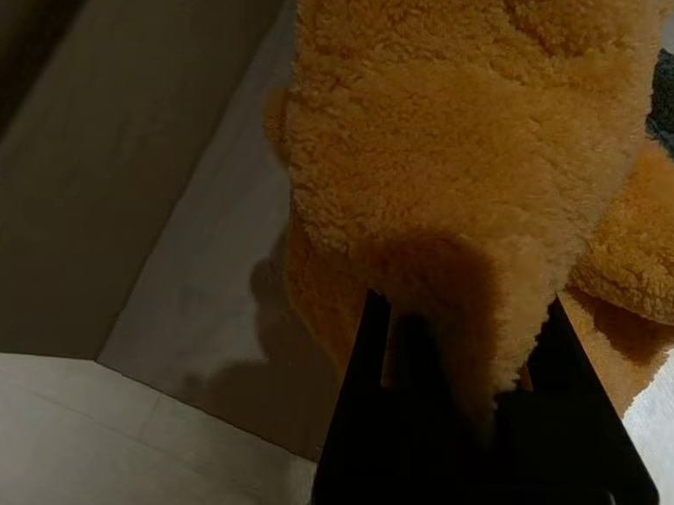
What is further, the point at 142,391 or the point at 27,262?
the point at 142,391

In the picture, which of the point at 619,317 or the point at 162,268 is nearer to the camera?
the point at 619,317

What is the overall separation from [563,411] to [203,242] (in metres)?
0.35

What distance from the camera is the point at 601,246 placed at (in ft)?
0.33

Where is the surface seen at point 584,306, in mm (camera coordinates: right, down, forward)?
(50, 11, 110)

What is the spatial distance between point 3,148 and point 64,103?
4.0cm

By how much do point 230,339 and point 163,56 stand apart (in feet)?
0.60

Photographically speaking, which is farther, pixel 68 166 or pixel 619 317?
pixel 68 166

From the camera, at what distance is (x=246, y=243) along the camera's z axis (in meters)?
0.40

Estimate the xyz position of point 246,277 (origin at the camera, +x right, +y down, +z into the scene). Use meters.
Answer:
(-0.060, 0.017, 0.396)

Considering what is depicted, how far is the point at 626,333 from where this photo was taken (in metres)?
0.11

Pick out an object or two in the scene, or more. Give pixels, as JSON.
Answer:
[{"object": "cloth", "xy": [470, 121]}]

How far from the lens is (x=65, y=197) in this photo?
12.99 inches

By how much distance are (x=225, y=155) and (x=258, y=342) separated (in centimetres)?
13.7

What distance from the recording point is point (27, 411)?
1.313 feet

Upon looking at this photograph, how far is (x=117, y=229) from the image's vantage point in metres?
0.38

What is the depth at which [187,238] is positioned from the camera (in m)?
0.41

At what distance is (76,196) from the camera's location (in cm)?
33.8
